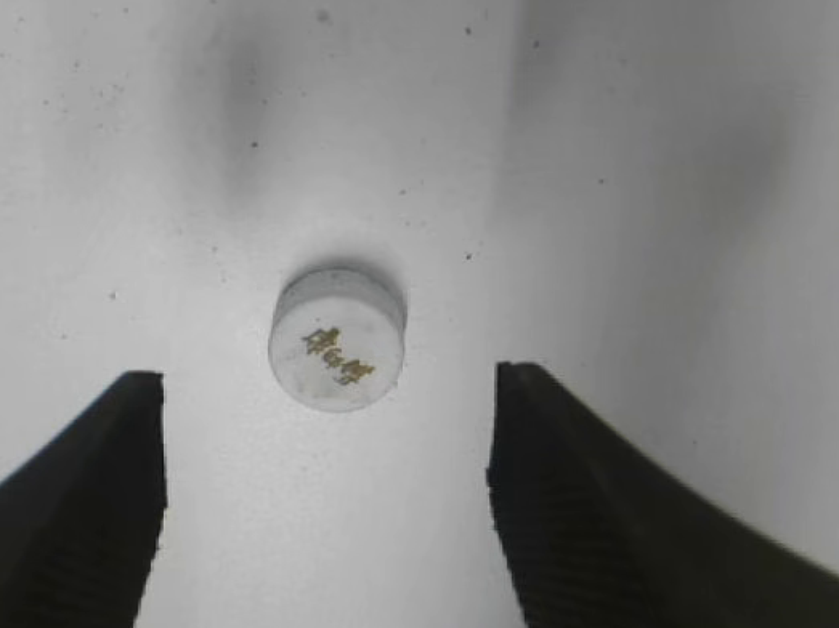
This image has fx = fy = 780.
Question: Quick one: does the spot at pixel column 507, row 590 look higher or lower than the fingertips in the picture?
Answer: Lower

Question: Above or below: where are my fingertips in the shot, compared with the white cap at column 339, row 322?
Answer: Below

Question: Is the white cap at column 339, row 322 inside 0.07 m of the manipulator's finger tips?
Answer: Yes

